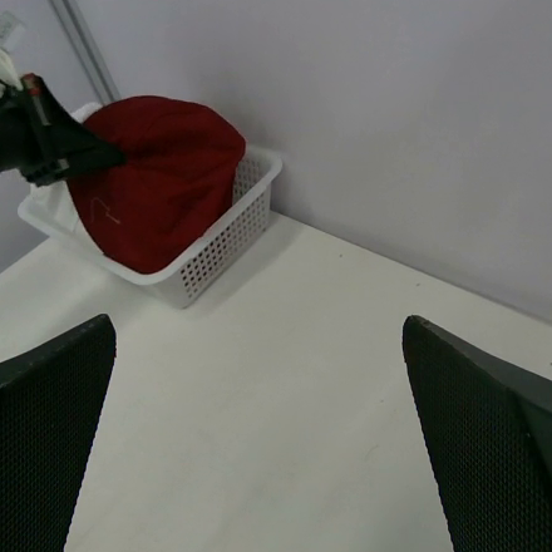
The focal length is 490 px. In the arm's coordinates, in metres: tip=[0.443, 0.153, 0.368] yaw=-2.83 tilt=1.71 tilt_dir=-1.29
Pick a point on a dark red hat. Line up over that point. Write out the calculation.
Dark red hat: at (146, 208)
Where the gripper would land: below the picture
Error right in the picture ≈ -0.178 m
Error up in the picture ≈ 0.361 m
Picture right, in the arm's axes = (cos(yaw), sin(yaw)) = (cos(-2.83), sin(-2.83)) = (-0.952, -0.307)
Picture up, in the arm's axes = (-sin(yaw), cos(yaw)) = (0.307, -0.952)
Move = error right × picture right + error up × picture up = -0.178 × (-0.952, -0.307) + 0.361 × (0.307, -0.952) = (0.280, -0.289) m
Target = tip + move = (0.443, 0.153) + (0.280, -0.289) = (0.723, -0.136) m
Distance to move = √(0.280² + (-0.289)²) = 0.402 m
Already lined up (within 0.02 m)? 0.402 ≥ 0.02, so no
